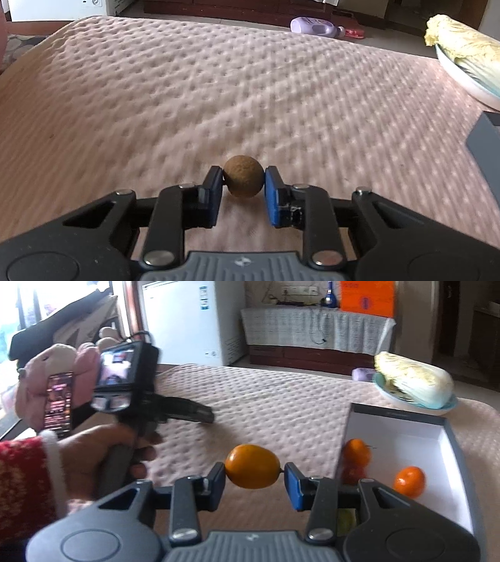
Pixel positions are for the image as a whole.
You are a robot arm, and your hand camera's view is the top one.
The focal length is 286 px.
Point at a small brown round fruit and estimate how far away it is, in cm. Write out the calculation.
Location: (244, 181)
Endpoints: (243, 155), (243, 198)
Size in pixels = 198 - 155 = 43 px
Real size ≈ 2.3 cm
Depth = focal length · real size / size in pixels = 286 · 2.3 / 43 = 15.3 cm
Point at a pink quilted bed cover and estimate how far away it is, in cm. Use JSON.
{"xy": [206, 81], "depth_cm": 27.4}
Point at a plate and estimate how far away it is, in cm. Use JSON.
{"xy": [474, 89], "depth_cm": 29.3}
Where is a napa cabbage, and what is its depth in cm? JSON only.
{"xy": [481, 55], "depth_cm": 31.2}
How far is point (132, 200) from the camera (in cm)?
9.0
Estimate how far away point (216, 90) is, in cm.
26.0
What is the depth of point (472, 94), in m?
0.307
